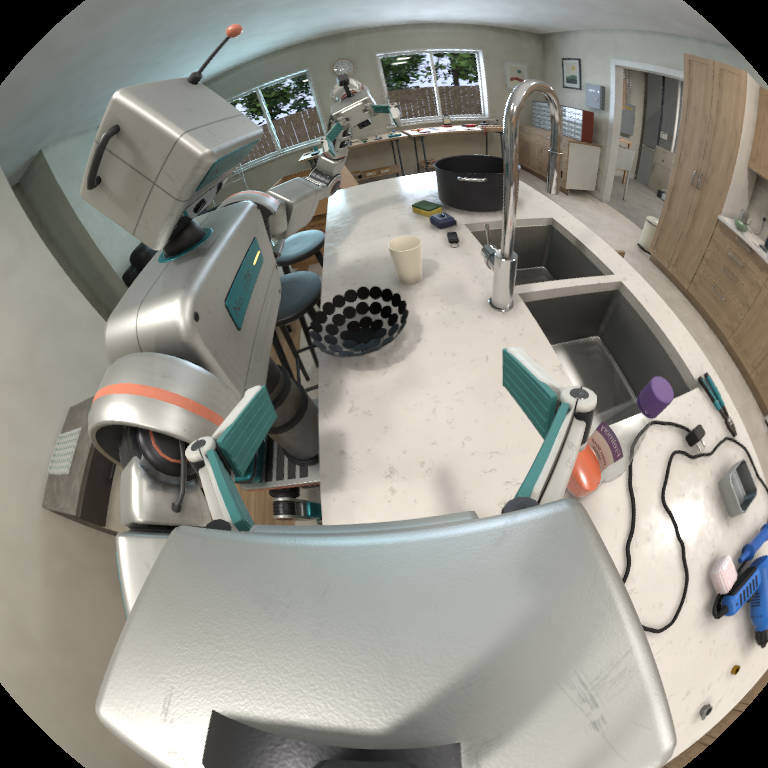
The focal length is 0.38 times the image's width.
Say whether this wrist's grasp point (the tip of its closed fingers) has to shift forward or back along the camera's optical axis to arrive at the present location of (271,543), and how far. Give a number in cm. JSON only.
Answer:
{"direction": "back", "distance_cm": 12.2}

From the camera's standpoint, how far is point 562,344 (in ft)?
2.546

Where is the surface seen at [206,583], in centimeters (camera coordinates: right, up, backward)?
(-3.5, -3.9, -4.1)

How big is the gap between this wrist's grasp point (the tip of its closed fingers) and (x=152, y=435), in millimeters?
241

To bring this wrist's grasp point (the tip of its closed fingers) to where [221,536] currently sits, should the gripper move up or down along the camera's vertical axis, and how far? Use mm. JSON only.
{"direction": "down", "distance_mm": 34}

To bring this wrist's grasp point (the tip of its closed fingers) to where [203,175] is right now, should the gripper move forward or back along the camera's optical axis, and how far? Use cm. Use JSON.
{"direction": "forward", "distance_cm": 4.2}

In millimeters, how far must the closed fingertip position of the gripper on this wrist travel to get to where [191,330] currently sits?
241

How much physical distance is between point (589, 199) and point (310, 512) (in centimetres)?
470.6

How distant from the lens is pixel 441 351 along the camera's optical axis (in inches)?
21.91

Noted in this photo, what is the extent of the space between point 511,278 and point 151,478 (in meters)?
0.644

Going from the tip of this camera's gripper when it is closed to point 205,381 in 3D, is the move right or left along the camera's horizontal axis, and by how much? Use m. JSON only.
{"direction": "left", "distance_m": 0.182}

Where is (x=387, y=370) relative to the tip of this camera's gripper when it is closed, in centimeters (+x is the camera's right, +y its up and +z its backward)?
(0.7, 2.6, -38.2)

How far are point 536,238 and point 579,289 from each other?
409 mm

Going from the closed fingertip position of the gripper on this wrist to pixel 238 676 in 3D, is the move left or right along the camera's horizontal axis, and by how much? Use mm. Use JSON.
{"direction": "left", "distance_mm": 22}

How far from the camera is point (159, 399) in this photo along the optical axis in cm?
21.3

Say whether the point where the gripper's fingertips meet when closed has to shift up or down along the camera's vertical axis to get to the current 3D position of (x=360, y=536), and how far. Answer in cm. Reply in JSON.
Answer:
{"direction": "down", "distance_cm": 2.9}

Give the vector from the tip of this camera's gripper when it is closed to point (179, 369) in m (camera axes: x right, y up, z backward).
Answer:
(-0.202, 0.015, -0.070)

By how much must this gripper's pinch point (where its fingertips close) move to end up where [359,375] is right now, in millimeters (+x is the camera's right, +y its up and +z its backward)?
(-46, 16, -387)

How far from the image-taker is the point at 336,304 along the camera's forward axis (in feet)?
2.018

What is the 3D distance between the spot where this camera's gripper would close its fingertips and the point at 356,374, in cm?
39.4
